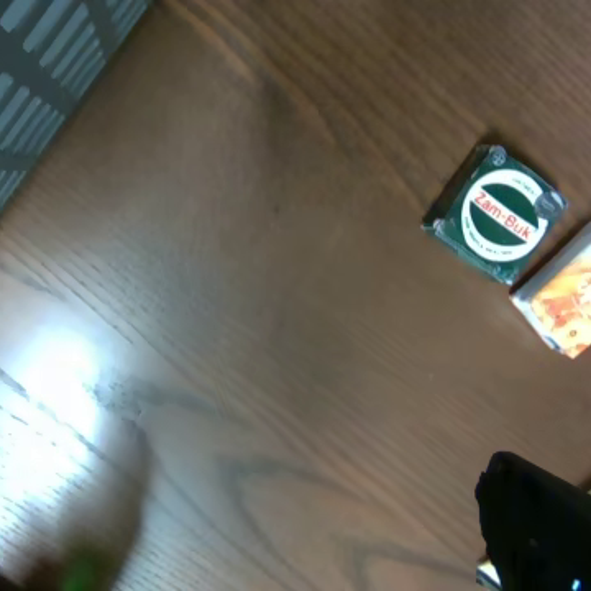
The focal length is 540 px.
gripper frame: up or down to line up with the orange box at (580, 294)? It's down.
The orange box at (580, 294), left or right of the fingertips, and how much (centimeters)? Approximately 22.7 cm to the right.
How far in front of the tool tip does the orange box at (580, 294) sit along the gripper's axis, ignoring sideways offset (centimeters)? It's 22.8 cm.
